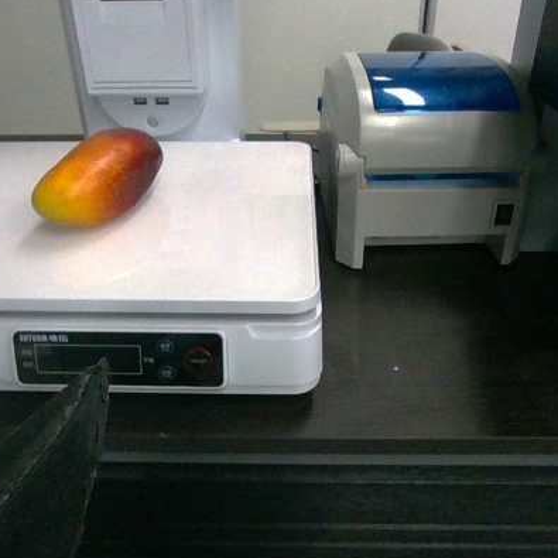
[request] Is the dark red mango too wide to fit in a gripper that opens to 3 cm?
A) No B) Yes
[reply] B) Yes
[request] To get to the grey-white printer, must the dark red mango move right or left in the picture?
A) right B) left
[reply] A) right
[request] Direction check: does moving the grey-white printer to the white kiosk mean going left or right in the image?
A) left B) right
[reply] A) left
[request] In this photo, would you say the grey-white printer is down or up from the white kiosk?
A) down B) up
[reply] A) down
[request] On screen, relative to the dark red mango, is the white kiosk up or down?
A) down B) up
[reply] B) up
